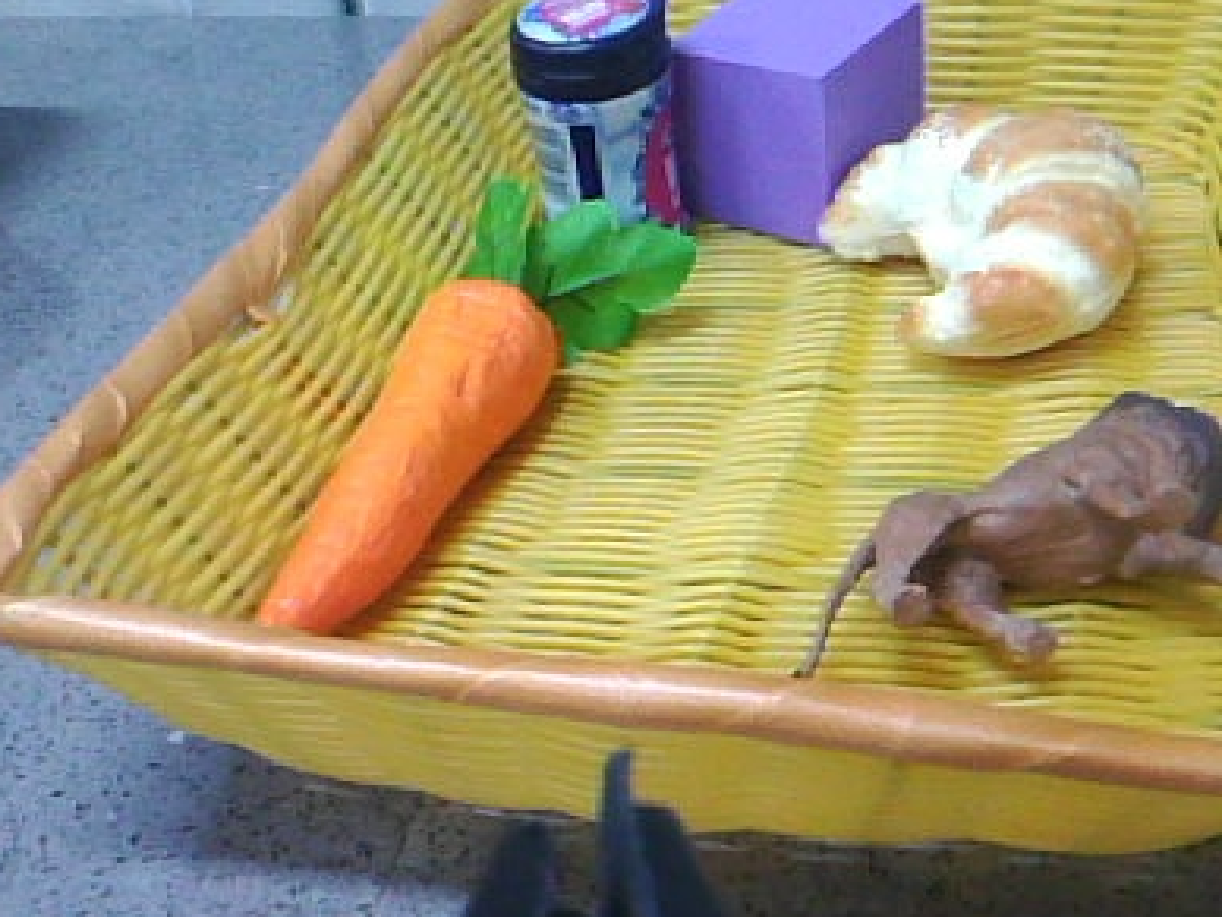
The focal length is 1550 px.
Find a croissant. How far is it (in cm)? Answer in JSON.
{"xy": [996, 222], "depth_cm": 43.2}
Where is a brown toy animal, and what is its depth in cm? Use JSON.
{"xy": [1059, 527], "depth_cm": 33.8}
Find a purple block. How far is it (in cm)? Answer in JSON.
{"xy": [798, 99], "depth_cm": 46.7}
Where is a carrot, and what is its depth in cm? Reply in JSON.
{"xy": [420, 439], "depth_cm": 38.1}
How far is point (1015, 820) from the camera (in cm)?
27.3
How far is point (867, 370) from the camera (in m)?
0.45
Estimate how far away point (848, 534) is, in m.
0.38
